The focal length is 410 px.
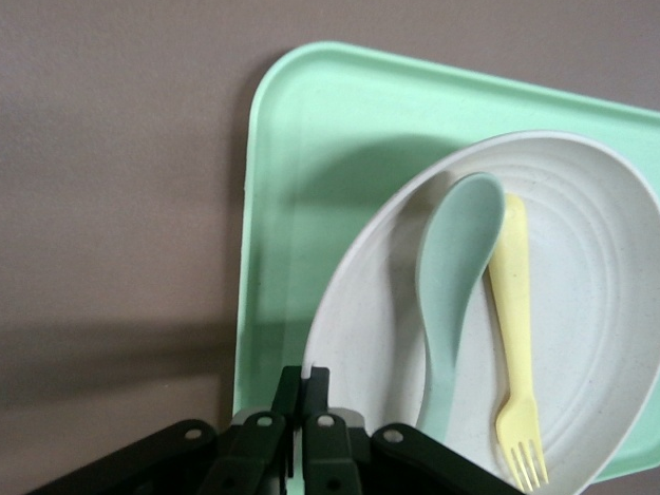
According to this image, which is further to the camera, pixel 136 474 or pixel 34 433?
pixel 34 433

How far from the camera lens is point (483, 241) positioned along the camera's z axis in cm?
16.4

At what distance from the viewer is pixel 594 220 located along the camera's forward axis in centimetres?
19.1

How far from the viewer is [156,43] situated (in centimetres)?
15.5

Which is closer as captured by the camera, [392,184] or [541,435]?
[392,184]

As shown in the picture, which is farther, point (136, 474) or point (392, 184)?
point (392, 184)

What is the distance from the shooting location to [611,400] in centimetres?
21.7

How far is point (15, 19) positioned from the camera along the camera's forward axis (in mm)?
139

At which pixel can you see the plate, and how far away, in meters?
[592,310], 0.212 meters

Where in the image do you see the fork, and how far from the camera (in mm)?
[511,343], 198 mm

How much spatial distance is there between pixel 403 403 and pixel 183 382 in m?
0.103

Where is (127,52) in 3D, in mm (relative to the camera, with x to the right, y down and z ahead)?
(-75, -73, 152)

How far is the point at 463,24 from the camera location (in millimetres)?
196

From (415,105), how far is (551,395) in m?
0.168

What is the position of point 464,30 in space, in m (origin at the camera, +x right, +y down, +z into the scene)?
(0.065, -0.105, 0.197)

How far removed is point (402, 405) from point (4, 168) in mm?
187

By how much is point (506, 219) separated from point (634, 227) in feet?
0.212

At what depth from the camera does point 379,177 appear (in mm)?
194

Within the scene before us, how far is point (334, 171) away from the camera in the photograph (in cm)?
18.5
